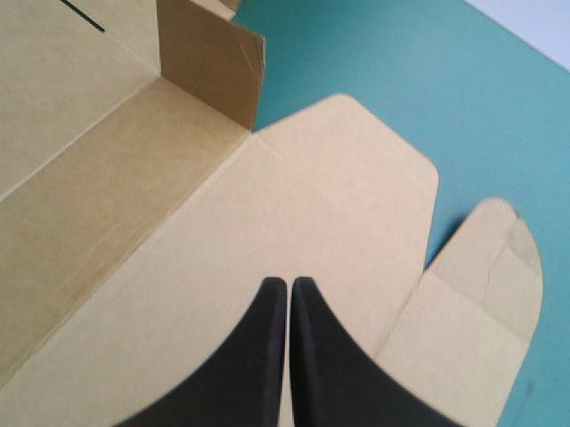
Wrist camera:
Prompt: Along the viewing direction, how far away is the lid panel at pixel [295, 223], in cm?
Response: The lid panel at pixel [295, 223] sits about 34.9 centimeters away.

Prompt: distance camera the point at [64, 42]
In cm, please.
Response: Maybe 36.2 centimeters.

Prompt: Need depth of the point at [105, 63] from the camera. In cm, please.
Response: It's roughly 36.3 centimeters from the lens.

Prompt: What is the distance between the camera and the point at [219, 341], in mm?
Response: 301 millimeters or so.

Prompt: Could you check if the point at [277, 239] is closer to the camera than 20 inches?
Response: yes

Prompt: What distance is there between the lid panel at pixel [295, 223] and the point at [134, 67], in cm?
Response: My estimate is 18.7 centimeters.

